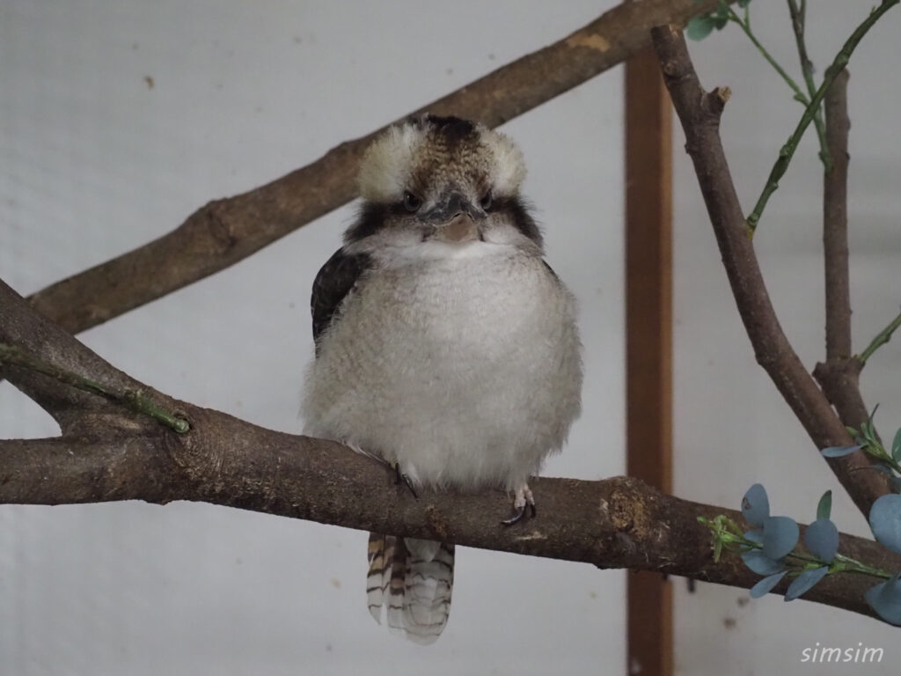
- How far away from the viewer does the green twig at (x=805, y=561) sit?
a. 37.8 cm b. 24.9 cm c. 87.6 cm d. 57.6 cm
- c
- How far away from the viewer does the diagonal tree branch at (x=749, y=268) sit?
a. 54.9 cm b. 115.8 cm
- b
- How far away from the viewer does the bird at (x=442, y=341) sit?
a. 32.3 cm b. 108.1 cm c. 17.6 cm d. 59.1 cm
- b
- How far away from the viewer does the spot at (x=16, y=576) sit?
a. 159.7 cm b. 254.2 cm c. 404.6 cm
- a
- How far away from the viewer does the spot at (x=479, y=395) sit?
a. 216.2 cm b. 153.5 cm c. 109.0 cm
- c
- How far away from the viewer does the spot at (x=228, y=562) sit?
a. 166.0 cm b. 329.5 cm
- a
